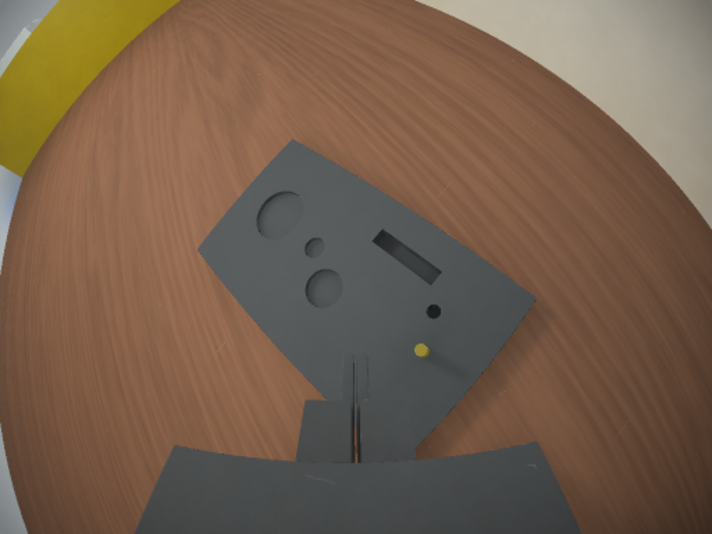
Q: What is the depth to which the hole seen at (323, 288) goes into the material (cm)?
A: 0.4 centimeters.
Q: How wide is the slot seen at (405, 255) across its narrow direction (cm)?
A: 1.0 centimeters.
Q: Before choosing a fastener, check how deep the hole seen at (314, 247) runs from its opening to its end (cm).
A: 0.4 centimeters.
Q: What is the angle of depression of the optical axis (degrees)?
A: 65°.
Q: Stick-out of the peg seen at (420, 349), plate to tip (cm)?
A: 1.8 centimeters.
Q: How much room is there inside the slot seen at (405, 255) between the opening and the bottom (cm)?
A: 0.9 centimeters.
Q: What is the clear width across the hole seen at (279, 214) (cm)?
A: 3.8 centimeters.
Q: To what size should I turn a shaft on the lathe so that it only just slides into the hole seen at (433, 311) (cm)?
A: 0.8 centimeters.
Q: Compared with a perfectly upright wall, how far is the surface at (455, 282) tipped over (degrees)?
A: 90°.
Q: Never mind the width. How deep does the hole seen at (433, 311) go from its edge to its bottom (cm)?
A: 0.9 centimeters.
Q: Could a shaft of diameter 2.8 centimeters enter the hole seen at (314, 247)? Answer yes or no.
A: No.
